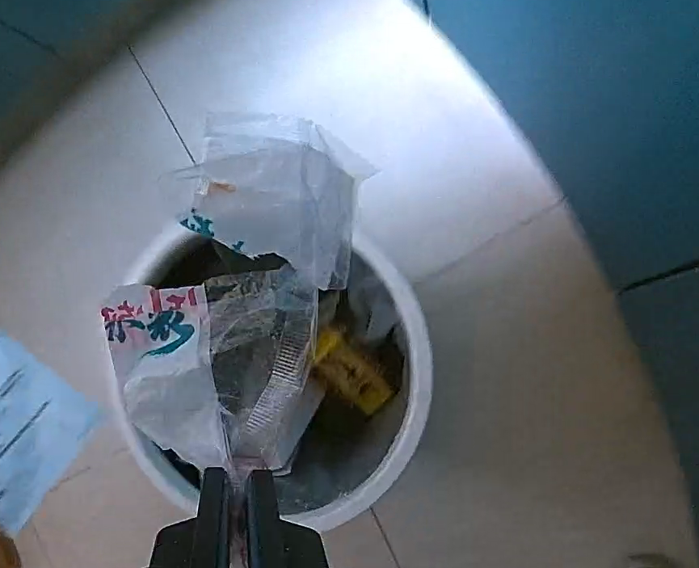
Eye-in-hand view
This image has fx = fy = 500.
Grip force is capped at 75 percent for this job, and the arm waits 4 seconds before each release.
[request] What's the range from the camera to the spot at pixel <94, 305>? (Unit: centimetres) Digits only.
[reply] 60.6
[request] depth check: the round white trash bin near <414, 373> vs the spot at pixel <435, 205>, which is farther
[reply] spot at pixel <435, 205>
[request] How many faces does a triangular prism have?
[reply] A triangular prism has five faces.
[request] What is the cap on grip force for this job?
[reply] 75 percent
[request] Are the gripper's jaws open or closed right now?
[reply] They are nearly closed, pinched together on something thin.
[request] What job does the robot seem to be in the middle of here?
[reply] It seems to be dropping a piece of plastic packaging into a trash bin.
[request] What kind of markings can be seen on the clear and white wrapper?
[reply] It has red and teal brush-style characters printed on it.
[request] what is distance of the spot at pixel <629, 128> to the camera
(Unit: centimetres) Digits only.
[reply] 26.0
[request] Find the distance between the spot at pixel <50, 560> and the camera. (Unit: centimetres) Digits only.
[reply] 59.1
